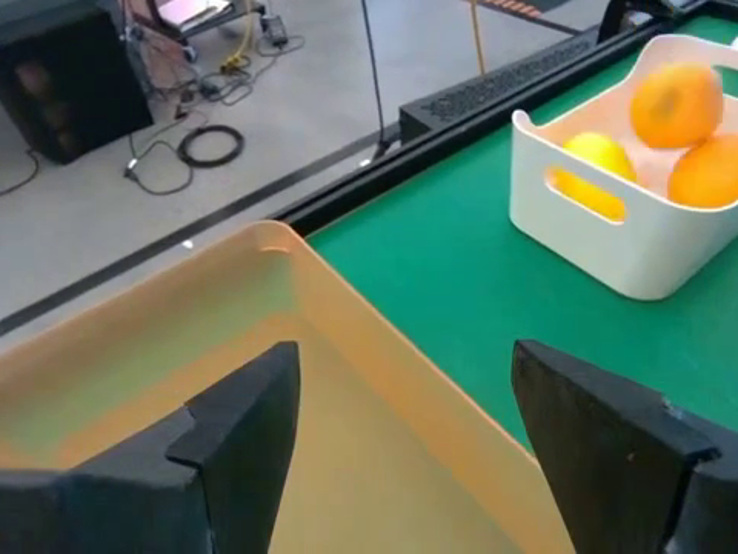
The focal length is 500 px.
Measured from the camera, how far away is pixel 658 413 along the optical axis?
0.231 ft

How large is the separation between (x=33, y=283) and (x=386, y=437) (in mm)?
1732

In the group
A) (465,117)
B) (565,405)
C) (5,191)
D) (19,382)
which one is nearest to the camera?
(565,405)

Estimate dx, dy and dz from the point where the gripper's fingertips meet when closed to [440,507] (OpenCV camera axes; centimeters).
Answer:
(2.7, 9.1, 12.9)

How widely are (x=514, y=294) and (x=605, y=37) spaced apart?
46.9cm

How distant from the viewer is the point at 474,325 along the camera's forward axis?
0.314 m

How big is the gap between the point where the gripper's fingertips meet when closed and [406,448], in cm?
16.6

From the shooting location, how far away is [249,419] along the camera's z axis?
7.4cm

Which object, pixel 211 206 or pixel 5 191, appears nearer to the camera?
pixel 211 206

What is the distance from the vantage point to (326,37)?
2.747 meters

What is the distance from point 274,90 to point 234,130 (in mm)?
372

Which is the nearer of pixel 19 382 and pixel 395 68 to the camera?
pixel 19 382

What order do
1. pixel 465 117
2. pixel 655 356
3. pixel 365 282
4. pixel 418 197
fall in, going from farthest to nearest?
1. pixel 465 117
2. pixel 418 197
3. pixel 365 282
4. pixel 655 356

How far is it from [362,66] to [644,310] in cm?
242.6

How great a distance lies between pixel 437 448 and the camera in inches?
9.90

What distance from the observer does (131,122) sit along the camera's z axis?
7.184 feet

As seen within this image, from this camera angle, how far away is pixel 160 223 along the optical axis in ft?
5.769

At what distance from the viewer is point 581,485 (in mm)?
79

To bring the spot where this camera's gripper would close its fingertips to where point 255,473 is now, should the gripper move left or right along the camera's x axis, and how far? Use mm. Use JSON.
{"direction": "left", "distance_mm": 25}

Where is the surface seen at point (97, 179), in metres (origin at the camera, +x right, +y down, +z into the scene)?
(-1.096, -0.394, 1.979)

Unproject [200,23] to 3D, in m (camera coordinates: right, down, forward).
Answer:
(-0.906, -1.360, 2.653)

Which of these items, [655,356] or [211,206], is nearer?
[655,356]

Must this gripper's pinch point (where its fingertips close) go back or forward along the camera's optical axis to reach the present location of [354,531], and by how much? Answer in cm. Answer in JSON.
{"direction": "forward", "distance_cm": 12.4}

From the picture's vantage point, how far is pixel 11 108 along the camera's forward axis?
196.0 cm

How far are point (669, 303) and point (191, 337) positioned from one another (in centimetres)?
29.6

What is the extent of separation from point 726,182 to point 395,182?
0.226 meters

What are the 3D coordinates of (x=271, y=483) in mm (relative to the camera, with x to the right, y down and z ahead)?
(-17, 36, 85)
